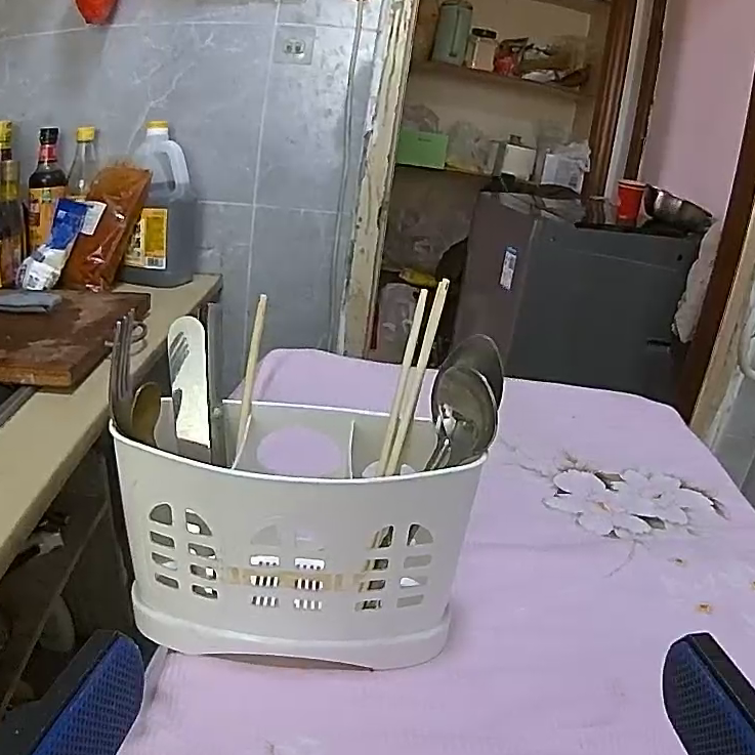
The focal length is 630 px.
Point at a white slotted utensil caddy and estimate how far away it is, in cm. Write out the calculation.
Position in the image: (342, 564)
Endpoints: (124, 519), (460, 547)
Size in the image = √((460 − 124)² + (547 − 519)²) = 337 px
Real size ≈ 17.5 cm
Depth = focal length × real size ÷ size in the image = 630 × 17.5 ÷ 337 = 32.7 cm
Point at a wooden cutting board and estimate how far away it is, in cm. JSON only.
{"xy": [52, 351], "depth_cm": 56.3}
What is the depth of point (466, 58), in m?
1.887
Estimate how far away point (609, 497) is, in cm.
54.7
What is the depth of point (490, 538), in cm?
46.7
